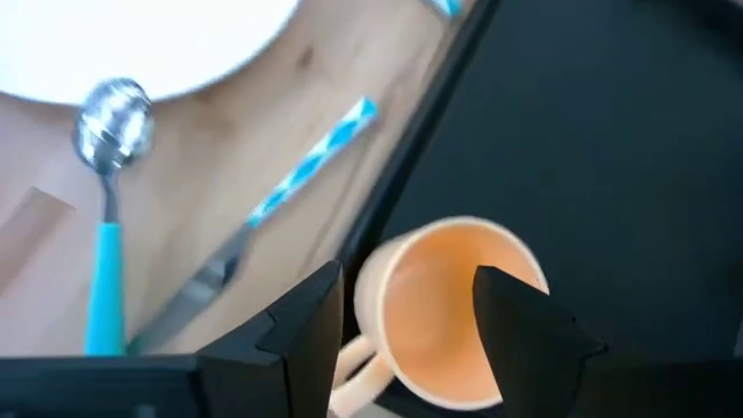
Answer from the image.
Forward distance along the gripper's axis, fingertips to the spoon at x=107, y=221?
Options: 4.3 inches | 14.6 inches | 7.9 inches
4.3 inches

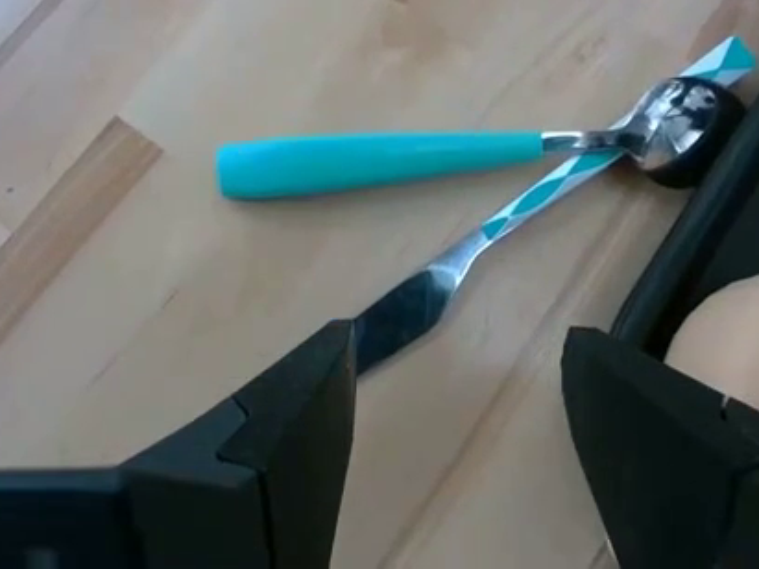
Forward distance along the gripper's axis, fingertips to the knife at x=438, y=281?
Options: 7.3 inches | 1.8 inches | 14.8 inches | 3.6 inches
3.6 inches

